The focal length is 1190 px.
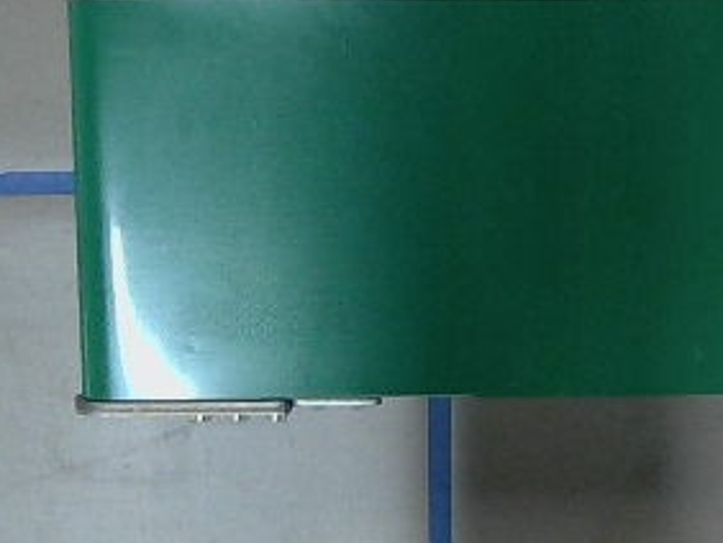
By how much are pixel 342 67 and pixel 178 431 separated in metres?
0.185

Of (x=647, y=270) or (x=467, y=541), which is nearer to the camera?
(x=647, y=270)

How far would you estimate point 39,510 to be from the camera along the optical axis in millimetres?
528

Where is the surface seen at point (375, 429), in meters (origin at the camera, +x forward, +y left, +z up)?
(0.520, -0.006, -0.069)

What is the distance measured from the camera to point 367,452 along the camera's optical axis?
522mm

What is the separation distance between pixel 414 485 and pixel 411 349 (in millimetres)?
104

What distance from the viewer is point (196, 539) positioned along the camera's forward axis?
0.528 m

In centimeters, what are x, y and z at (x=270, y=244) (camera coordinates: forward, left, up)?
(44.0, 3.3, 1.0)

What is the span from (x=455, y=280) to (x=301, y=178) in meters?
0.068

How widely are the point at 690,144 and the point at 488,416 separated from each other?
15.5 centimetres

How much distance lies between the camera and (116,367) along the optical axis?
44.6cm

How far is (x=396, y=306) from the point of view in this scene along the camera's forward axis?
0.440 metres

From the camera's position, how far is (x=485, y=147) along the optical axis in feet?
1.423

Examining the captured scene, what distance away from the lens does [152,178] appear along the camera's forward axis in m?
0.439

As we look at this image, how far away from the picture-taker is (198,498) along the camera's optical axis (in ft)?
1.725

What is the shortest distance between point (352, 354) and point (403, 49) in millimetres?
114

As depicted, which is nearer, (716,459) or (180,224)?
(180,224)

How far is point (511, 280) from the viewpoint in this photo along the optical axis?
43.8 centimetres

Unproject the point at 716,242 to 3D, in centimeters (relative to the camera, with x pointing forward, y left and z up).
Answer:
(43.5, -13.2, 1.1)

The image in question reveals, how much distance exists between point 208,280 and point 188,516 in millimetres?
136
